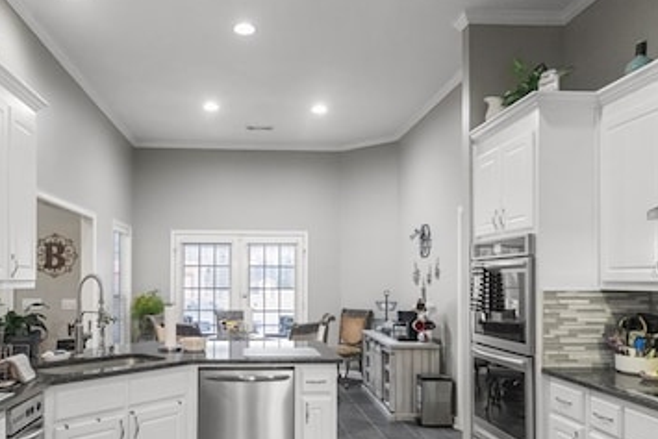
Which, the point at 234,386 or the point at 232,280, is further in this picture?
the point at 232,280

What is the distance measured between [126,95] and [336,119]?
2480 mm

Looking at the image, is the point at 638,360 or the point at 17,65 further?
the point at 17,65

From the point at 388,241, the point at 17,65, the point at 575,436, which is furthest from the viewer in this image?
the point at 388,241

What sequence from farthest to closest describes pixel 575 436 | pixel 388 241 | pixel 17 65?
pixel 388 241
pixel 17 65
pixel 575 436

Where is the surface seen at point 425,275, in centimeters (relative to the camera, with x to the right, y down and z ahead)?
(109, 66, 645)

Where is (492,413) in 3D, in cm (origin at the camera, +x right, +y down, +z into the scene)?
(105, 128, 362)

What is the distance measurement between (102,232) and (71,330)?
237 cm

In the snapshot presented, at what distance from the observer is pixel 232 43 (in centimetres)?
461

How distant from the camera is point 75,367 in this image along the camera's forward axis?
9.88 ft

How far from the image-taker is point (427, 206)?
6.48 m

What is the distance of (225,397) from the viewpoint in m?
3.40

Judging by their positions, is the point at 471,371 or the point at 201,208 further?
the point at 201,208

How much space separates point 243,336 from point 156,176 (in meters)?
2.78

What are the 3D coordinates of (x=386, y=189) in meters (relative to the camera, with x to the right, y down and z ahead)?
(0.76, -0.39, 7.74)

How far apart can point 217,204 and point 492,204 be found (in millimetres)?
4818

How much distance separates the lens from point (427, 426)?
533 cm

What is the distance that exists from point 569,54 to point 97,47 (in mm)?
3662

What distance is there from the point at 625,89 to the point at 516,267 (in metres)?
1.10

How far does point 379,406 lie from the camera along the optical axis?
19.9 feet

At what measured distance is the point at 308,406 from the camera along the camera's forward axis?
3.48m

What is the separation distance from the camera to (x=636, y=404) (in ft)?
8.19

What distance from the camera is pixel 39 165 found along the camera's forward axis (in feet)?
12.8
